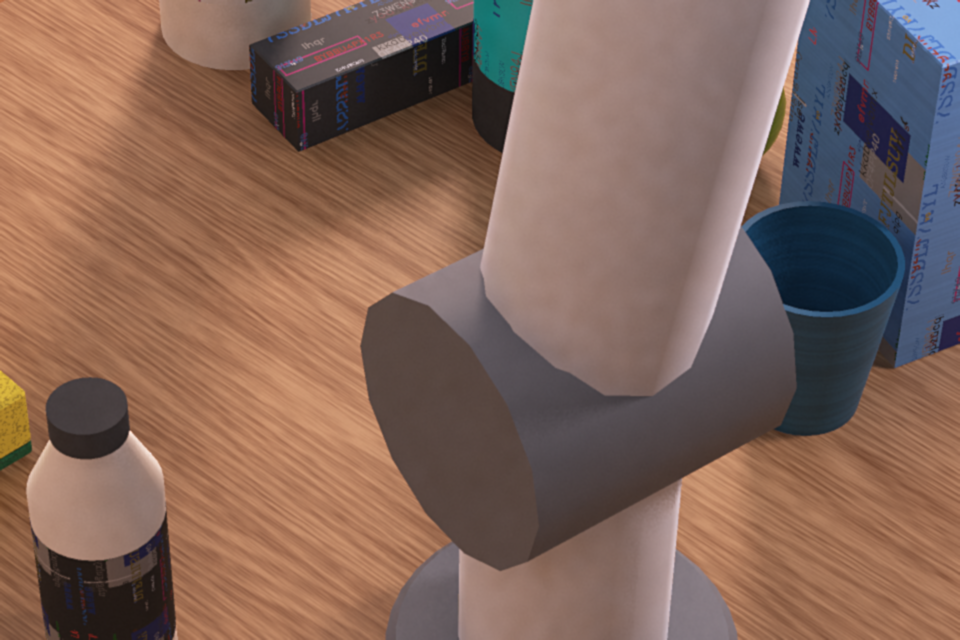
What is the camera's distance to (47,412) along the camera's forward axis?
1.05 meters

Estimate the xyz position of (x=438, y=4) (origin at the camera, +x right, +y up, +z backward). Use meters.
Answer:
(-0.020, 0.154, -1.403)

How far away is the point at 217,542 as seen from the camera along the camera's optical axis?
1.19 m

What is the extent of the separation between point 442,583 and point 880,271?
0.24 metres

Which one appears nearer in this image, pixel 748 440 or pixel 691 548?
pixel 748 440

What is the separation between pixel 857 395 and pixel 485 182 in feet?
0.74

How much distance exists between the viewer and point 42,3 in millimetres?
1461

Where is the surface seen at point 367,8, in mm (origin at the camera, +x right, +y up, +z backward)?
(-55, 152, -1399)

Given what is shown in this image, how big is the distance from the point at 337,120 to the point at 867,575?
1.187 feet

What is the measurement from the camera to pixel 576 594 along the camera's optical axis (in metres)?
1.03

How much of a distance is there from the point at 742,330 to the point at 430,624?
8.11 inches

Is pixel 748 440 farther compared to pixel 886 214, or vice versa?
pixel 886 214

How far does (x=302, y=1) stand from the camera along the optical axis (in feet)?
4.67

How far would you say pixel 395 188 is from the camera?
1.36 m

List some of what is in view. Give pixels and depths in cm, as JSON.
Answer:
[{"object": "cup", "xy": [829, 277], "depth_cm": 125.0}]

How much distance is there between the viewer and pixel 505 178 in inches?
36.42

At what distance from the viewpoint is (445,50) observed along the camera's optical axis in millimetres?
1394

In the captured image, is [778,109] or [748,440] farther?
[778,109]
